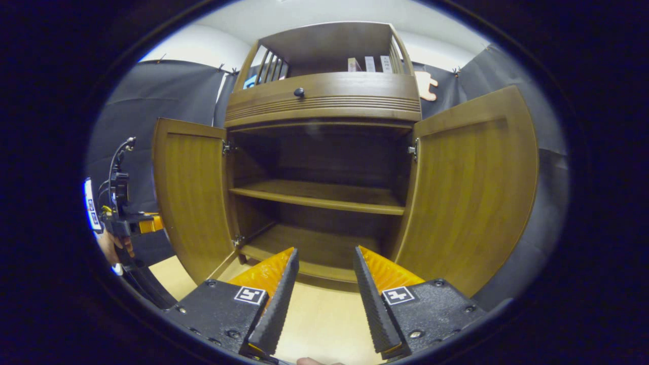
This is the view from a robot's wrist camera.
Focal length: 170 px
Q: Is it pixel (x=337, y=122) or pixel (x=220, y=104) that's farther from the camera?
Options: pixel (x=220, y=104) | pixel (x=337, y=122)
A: pixel (x=220, y=104)
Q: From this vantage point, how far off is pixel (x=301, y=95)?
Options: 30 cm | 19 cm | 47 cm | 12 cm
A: 12 cm
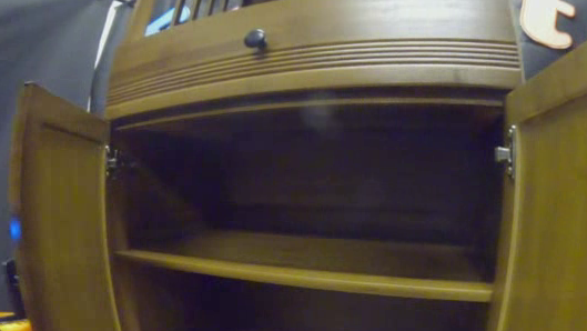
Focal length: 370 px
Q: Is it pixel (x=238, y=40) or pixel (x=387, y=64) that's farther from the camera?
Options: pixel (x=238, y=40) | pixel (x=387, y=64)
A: pixel (x=238, y=40)
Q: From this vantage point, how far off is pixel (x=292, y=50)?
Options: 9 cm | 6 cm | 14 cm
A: 14 cm
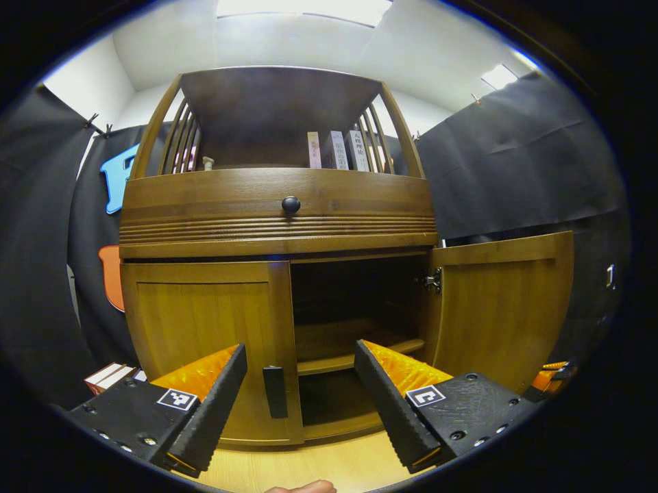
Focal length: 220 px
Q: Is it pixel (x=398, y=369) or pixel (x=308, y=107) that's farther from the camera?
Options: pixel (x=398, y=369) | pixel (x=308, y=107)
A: pixel (x=308, y=107)
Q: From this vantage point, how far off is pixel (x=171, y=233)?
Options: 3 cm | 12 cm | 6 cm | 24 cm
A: 24 cm
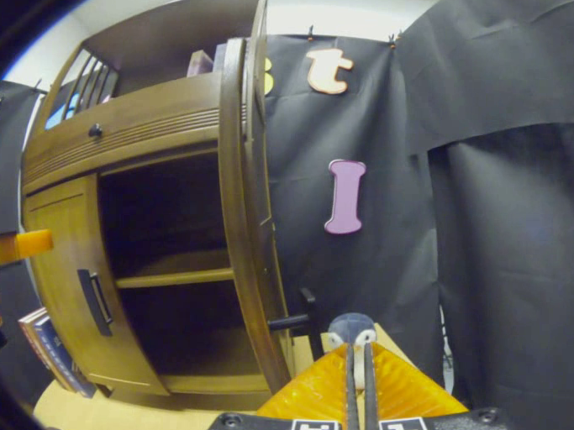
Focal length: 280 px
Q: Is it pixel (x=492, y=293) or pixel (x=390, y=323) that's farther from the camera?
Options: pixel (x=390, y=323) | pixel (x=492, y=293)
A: pixel (x=390, y=323)
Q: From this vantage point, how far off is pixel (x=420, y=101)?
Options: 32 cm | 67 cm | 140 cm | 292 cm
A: 32 cm
